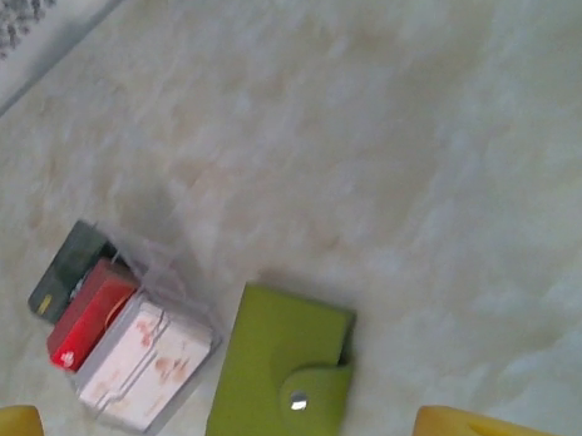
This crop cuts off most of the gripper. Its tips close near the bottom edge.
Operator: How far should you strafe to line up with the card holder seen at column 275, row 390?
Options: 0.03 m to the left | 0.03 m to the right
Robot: 0.03 m to the right
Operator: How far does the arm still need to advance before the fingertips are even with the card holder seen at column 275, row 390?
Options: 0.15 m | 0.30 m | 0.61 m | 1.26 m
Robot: 0.15 m
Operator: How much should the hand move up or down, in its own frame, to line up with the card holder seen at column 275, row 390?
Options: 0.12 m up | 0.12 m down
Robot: 0.12 m down
